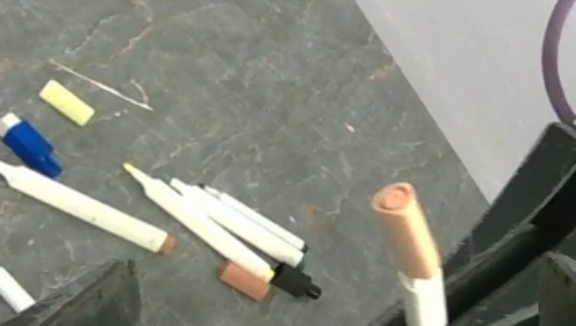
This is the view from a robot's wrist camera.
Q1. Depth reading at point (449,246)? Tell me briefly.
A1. About 61.3 cm.

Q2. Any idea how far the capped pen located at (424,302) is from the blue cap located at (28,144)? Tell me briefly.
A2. About 25.3 cm apart.

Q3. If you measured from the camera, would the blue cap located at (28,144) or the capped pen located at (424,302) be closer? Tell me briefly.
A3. The capped pen.

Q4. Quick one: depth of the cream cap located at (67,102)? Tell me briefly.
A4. Somewhere near 42.2 cm.

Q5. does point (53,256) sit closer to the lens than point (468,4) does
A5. yes

